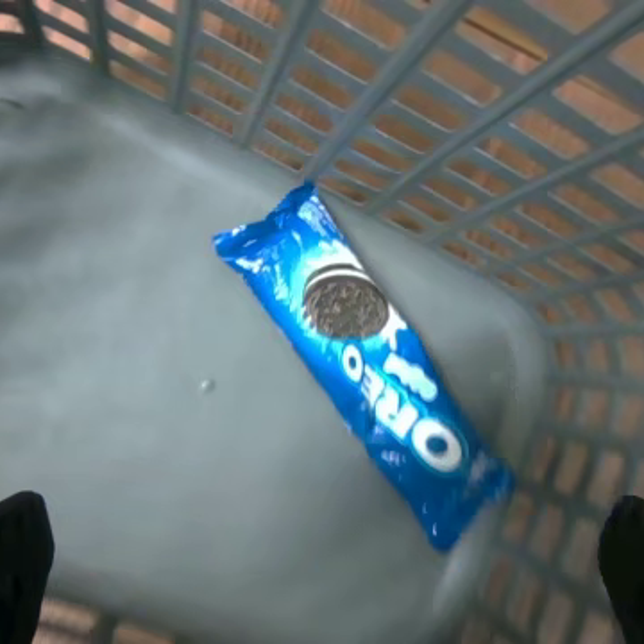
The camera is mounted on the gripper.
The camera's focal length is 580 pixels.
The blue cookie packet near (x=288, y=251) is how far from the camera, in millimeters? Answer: 284 mm
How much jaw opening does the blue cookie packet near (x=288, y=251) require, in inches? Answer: 2.3 in
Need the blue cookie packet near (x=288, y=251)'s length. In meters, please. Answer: 0.191 m
